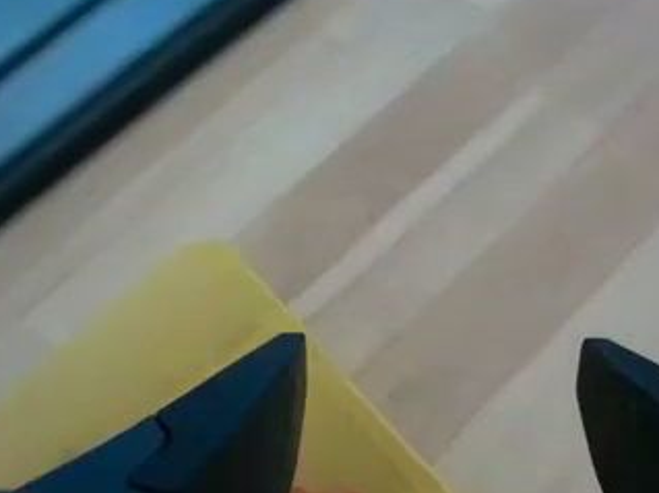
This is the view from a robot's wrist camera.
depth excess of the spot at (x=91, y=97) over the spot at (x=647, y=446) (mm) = 284
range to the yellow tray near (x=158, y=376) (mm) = 306
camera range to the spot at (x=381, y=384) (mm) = 282
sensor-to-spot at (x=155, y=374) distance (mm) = 306
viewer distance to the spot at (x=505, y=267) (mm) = 293
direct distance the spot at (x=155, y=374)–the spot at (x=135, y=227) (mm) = 79
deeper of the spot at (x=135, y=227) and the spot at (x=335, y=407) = spot at (x=135, y=227)
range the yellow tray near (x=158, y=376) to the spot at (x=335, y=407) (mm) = 83
